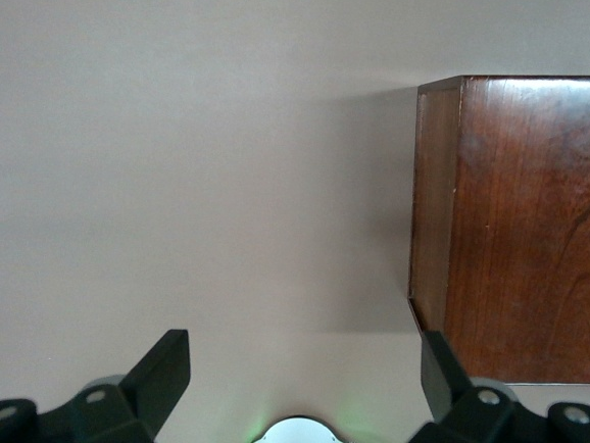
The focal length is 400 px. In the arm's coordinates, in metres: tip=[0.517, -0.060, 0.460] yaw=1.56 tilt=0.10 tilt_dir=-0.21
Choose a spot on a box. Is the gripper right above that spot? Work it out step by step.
Box: at (540, 229)
Where the gripper would land: (329, 186)
Error right in the image ≈ 0.225 m
Error up in the image ≈ -0.018 m
Image right, in the arm's axes = (cos(yaw), sin(yaw)) = (cos(1.56), sin(1.56)) = (0.011, 1.000)
Image up, in the arm's axes = (-sin(yaw), cos(yaw)) = (-1.000, 0.011)
Move = error right × image right + error up × image up = 0.225 × (0.011, 1.000) + (-0.018) × (-1.000, 0.011) = (0.020, 0.225) m
New position = tip + move = (0.517, -0.060) + (0.020, 0.225) = (0.537, 0.165) m
Length of the move = √(0.020² + 0.225²) = 0.226 m
Lined up (within 0.02 m)? 0.226 ≥ 0.02, so no
